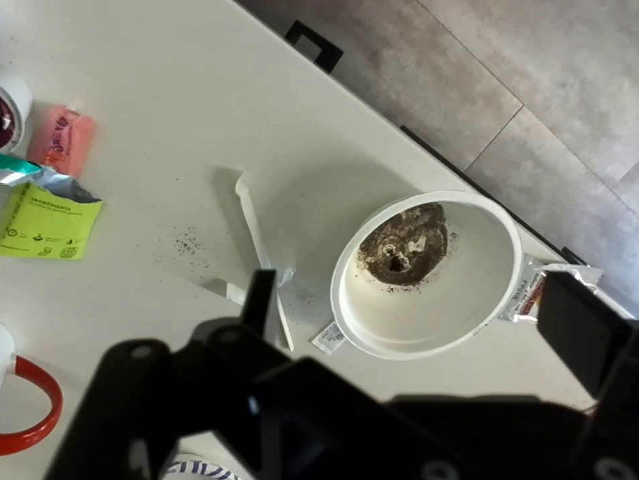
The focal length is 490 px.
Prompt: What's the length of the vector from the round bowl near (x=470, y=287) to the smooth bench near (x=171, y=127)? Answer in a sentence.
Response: It comes to 0.273 m.

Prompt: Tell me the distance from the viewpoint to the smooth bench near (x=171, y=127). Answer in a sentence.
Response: I'd say 0.332 m.

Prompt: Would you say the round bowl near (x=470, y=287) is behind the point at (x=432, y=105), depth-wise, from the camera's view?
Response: No.

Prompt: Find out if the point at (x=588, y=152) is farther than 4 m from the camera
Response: No.

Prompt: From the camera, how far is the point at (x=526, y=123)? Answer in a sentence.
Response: That's 1.358 m.

